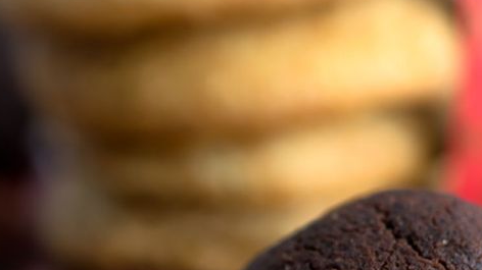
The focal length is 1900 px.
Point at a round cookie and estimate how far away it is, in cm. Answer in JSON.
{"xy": [256, 72], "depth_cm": 19.9}
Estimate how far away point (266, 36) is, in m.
0.20
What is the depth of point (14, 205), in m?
0.24
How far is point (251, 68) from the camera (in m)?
0.20
